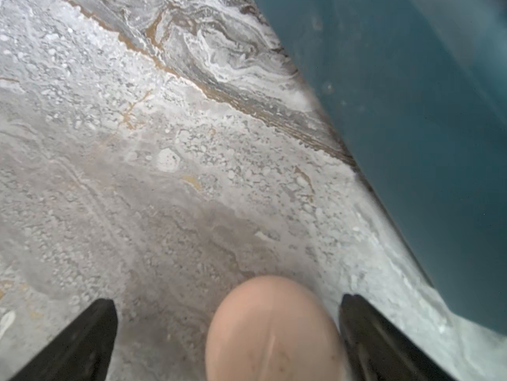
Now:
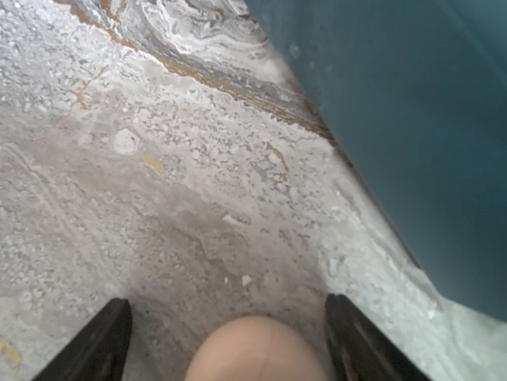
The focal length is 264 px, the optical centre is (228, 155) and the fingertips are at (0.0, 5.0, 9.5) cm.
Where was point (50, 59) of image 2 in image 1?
[99, 81]
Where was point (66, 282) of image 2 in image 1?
[111, 288]
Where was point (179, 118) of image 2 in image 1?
[216, 141]
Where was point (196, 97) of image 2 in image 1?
[231, 122]
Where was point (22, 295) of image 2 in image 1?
[70, 299]
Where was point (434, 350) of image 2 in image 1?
[444, 363]
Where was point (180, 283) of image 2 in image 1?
[215, 292]
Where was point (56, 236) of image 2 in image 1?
[103, 245]
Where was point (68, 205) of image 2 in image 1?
[114, 216]
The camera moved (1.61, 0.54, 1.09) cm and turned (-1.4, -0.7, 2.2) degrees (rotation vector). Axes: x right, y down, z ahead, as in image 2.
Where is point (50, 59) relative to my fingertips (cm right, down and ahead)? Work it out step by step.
Same point in image 1: (99, 81)
Lens distortion: small
Without the rotation = (99, 81) rotated by (1.4, 0.7, -2.2) degrees = (99, 79)
Shift in x = 99 - 50 = 49 px
Pixels from centre = 99 - 228 = -129 px
Depth = (focal length * move right - pixels from centre * move ahead) / shift = (264 * 1.61 - (-129) * 1.09) / 49 = (425.04 - (-140.61)) / 49 = 565.65 / 49 = 11.5 cm
Right of the camera ~ -7.7 cm
Down from the camera ~ -4.0 cm
From the fingertips = (right, down, depth) - fingertips = (-7.7, -4.0, 11.5) - (0.0, 5.0, 9.5) = (-7.7, -9.0, 2.0) cm
Between the fingers? no
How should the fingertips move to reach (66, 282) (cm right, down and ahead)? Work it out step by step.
Same point in image 1: (111, 288)
Lens distortion: small
Without the rotation = (111, 288) rotated by (1.4, 0.7, -2.2) degrees = (121, 284)
Shift in x = 121 - 66 = 55 px
Pixels from centre = 121 - 228 = -107 px
Depth = (focal length * move right - pixels from centre * move ahead) / shift = (264 * 1.61 - (-107) * 1.09) / 55 = (425.04 - (-116.63)) / 55 = 541.67 / 55 = 9.8 cm
Right of the camera ~ -6.0 cm
Down from the camera ~ 4.4 cm
From the fingertips = (right, down, depth) - fingertips = (-6.0, 4.4, 9.8) - (0.0, 5.0, 9.5) = (-6.0, -0.6, 0.3) cm
Between the fingers? no
